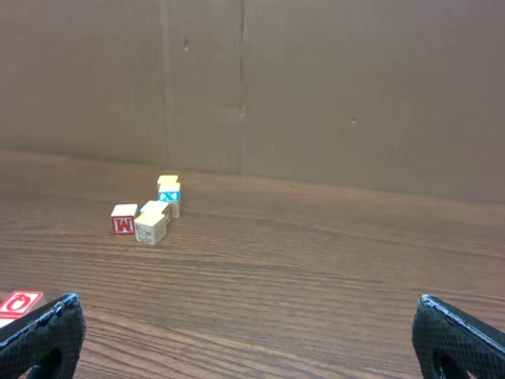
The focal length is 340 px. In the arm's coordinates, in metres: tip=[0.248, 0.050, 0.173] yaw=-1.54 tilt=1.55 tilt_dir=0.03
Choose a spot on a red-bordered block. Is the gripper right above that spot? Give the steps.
Red-bordered block: pixel (21, 300)
Spot straight below the gripper: below the picture
Gap right in the picture ~ -0.202 m
Gap up in the picture ~ 0.161 m
Picture right, in the arm's axes = (cos(yaw), sin(yaw)) = (cos(-1.54), sin(-1.54)) = (0.031, -1.000)
Picture up, in the arm's axes = (-sin(yaw), cos(yaw)) = (1.000, 0.031)
Move = gap right * picture right + gap up * picture up = -0.202 * (0.031, -1.000) + 0.161 * (1.000, 0.031) = (0.155, 0.207) m
New position = tip + move = (0.248, 0.050) + (0.155, 0.207) = (0.403, 0.257) m
Length of the move = sqrt(0.155**2 + 0.207**2) = 0.259 m
Lined up (within 0.02 m)? 0.259 >= 0.02, so no
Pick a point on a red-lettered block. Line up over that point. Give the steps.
Red-lettered block: pixel (124, 214)
Spot straight below the gripper: below the picture
Gap right in the picture ~ -0.159 m
Gap up in the picture ~ 0.321 m
Picture right, in the arm's axes = (cos(yaw), sin(yaw)) = (cos(-1.54), sin(-1.54)) = (0.031, -1.000)
Picture up, in the arm's axes = (-sin(yaw), cos(yaw)) = (1.000, 0.031)
Move = gap right * picture right + gap up * picture up = -0.159 * (0.031, -1.000) + 0.321 * (1.000, 0.031) = (0.316, 0.169) m
New position = tip + move = (0.248, 0.050) + (0.316, 0.169) = (0.564, 0.219) m
Length of the move = sqrt(0.316**2 + 0.169**2) = 0.358 m
Already lined up (within 0.02 m)? 0.358 >= 0.02, so no
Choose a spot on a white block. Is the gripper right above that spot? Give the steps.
White block: pixel (149, 222)
Spot straight below the gripper: below the picture
Gap right in the picture ~ -0.121 m
Gap up in the picture ~ 0.301 m
Picture right, in the arm's axes = (cos(yaw), sin(yaw)) = (cos(-1.54), sin(-1.54)) = (0.031, -1.000)
Picture up, in the arm's axes = (-sin(yaw), cos(yaw)) = (1.000, 0.031)
Move = gap right * picture right + gap up * picture up = -0.121 * (0.031, -1.000) + 0.301 * (1.000, 0.031) = (0.297, 0.130) m
New position = tip + move = (0.248, 0.050) + (0.297, 0.130) = (0.545, 0.180) m
Length of the move = sqrt(0.297**2 + 0.130**2) = 0.324 m
Lined up (within 0.02 m)? 0.324 >= 0.02, so no
